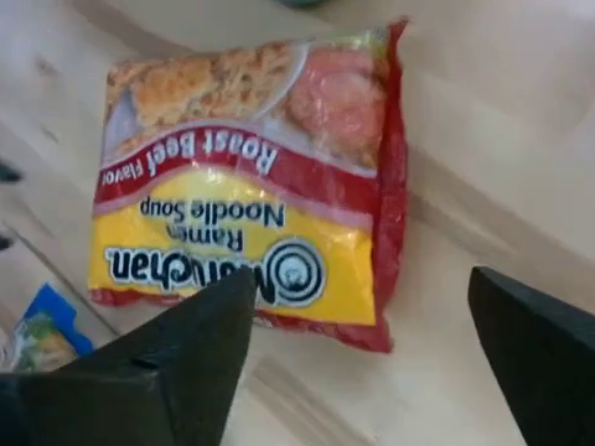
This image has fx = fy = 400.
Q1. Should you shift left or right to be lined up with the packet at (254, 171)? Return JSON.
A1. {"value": "left"}

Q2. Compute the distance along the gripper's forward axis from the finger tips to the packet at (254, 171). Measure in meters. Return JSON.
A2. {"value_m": 0.045}

